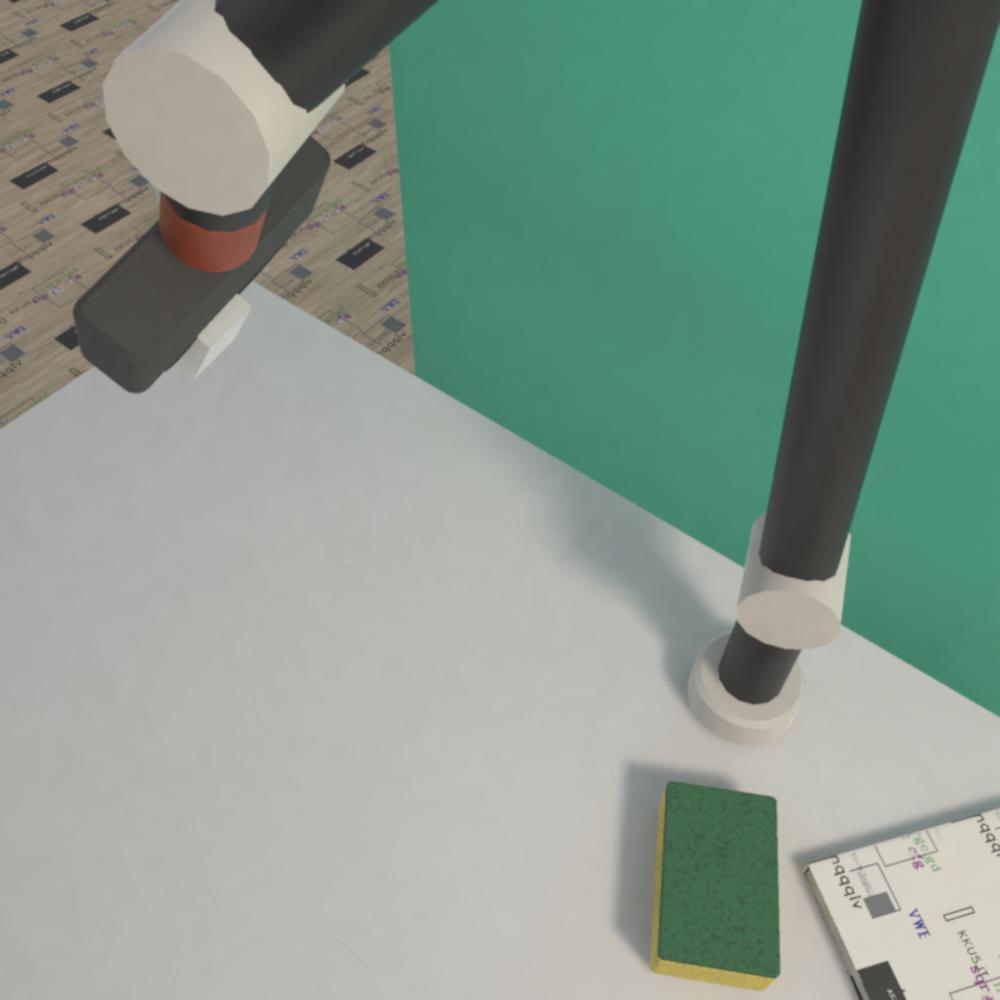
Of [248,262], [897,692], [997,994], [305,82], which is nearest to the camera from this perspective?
[305,82]

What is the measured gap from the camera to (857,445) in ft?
1.497

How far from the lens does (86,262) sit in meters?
1.959

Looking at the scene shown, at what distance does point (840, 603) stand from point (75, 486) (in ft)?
1.995

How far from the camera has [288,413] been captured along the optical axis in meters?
0.863

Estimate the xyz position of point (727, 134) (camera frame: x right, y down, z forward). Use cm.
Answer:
(19.4, -31.1, 83.0)

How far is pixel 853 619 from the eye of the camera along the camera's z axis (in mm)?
1124

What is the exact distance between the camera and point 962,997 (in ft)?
1.846

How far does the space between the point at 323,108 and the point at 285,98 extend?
0.099 ft

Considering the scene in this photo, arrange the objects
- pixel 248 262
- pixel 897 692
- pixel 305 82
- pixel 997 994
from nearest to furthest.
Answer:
pixel 305 82, pixel 248 262, pixel 997 994, pixel 897 692

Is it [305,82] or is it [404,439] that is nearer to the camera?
[305,82]

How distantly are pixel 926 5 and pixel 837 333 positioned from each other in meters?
0.135

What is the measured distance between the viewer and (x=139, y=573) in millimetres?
757

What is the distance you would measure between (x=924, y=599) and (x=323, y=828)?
0.698 metres

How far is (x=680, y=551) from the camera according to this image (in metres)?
0.775

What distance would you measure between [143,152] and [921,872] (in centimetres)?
58.8

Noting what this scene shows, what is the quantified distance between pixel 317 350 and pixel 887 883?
25.13 inches

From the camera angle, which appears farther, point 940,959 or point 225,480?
point 225,480

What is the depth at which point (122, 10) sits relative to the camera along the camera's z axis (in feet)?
8.572

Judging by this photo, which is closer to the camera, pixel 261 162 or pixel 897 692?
pixel 261 162

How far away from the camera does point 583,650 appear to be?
719mm

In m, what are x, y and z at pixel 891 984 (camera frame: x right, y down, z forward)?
(0.228, 0.282, 0.567)

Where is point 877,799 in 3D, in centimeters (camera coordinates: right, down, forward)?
(25.2, 20.0, 65.1)
